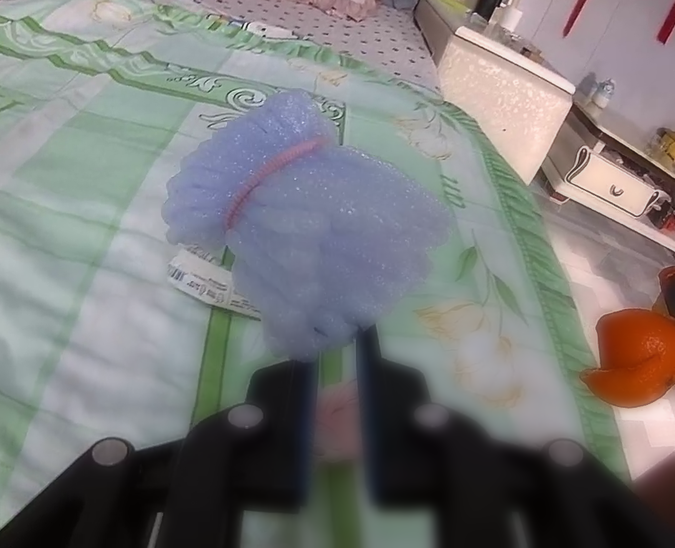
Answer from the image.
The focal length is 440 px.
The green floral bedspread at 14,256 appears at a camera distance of 267 mm.
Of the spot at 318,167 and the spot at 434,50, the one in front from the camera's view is the spot at 318,167.
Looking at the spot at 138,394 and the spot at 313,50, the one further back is the spot at 313,50.
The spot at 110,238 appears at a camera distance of 316 mm.
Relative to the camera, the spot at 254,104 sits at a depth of 537 mm.
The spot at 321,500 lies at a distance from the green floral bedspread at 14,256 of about 274 mm.
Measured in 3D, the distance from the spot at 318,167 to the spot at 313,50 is 861 mm.
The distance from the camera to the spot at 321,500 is 232 mm.
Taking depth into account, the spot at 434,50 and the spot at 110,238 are 1185 mm apart.
